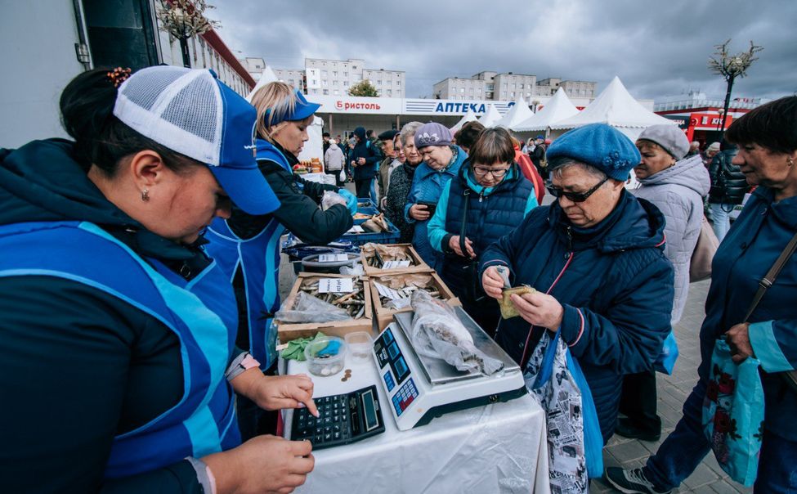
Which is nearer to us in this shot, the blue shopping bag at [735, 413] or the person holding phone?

the blue shopping bag

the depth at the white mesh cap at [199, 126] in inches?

25.0 in

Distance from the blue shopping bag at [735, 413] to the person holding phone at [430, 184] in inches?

57.4 in

